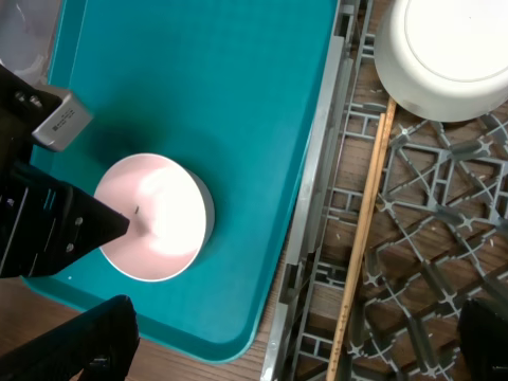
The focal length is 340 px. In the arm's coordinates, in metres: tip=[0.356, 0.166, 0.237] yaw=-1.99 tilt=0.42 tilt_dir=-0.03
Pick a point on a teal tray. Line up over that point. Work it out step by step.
Teal tray: pixel (192, 73)
Spot straight below the gripper: (341, 218)
Offset right in the image ≈ -0.157 m
Offset up in the image ≈ 0.145 m
Image right, in the arm's axes = (cos(yaw), sin(yaw)) = (cos(-1.99), sin(-1.99)) = (-0.407, -0.913)
Image up, in the arm's axes = (-sin(yaw), cos(yaw)) = (0.913, -0.407)
Move = offset right × image right + offset up × image up = -0.157 × (-0.407, -0.913) + 0.145 × (0.913, -0.407) = (0.196, 0.084) m
Goal = tip + move = (0.356, 0.166) + (0.196, 0.084) = (0.552, 0.250) m
Length of the move = √(0.196² + 0.084²) = 0.213 m
Lined up before moving (within 0.02 m)? 0.213 ≥ 0.02, so no
